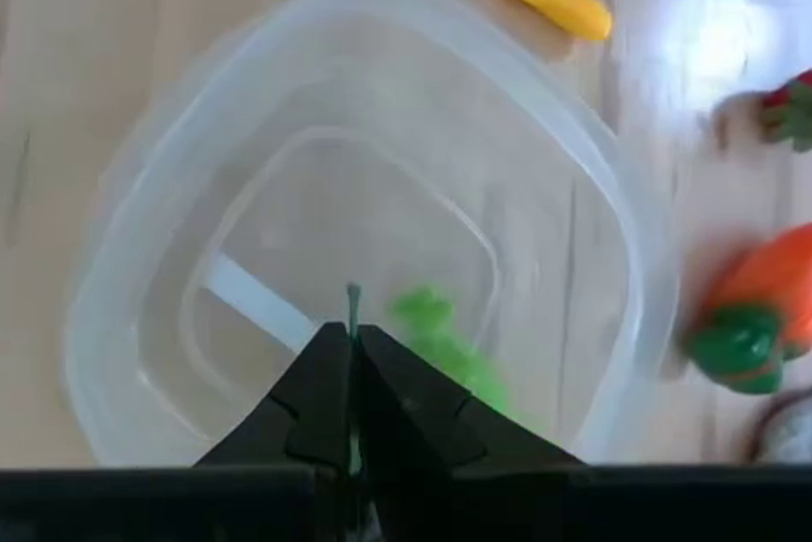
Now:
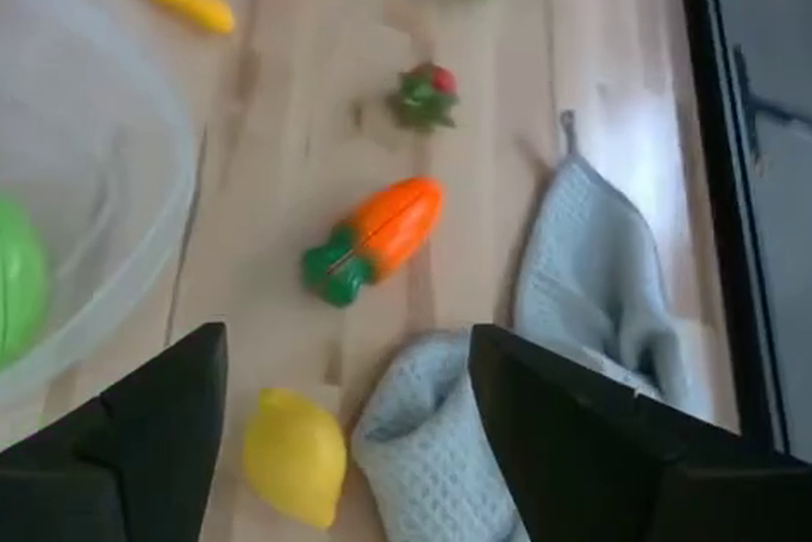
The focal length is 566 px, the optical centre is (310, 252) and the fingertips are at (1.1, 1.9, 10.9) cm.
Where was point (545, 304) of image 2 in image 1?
out of view
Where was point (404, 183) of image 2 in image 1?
[801, 230]
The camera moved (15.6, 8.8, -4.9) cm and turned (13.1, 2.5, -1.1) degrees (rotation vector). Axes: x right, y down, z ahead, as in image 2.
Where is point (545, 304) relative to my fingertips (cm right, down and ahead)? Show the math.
Same point in image 1: out of view, so can't triangulate
Estimated depth ≈ 32.6 cm
Right of the camera = (x − centre x) × depth ÷ focal length = (545 − 310) × 32.6 ÷ 566 = 13.5 cm
Down from the camera = (y − centre y) × depth ÷ focal length = (304 − 252) × 32.6 ÷ 566 = 3.0 cm
Offset = (right, down, depth) − fingertips = (13.5, 3.0, 32.6) − (1.1, 1.9, 10.9) = (12.4, 1.1, 21.7) cm
Between the fingers? no
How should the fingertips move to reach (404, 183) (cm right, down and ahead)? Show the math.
Same point in image 1: (801, 230)
Lens distortion: small
Without the rotation = (801, 230) rotated by (-13.1, -2.5, 1.1) degrees = (767, 368)
Disparity in x = 767 − 404 = 363 px
Pixels from centre = 767 − 310 = 457 px
Depth = (focal length × move right − pixels from centre × move ahead) ÷ disparity = (566 × 15.6 − 457 × (-4.9)) ÷ 363 = (8829.6 − (-2239.3)) ÷ 363 = 11068.9 ÷ 363 = 30.5 cm
Right of the camera = (x − centre x) × depth ÷ focal length = (404 − 310) × 30.5 ÷ 566 = 5.1 cm
Down from the camera = (y − centre y) × depth ÷ focal length = (183 − 252) × 30.5 ÷ 566 = -3.7 cm
Offset = (right, down, depth) − fingertips = (5.1, -3.7, 30.5) − (1.1, 1.9, 10.9) = (4.0, -5.6, 19.6) cm
Between the fingers? no
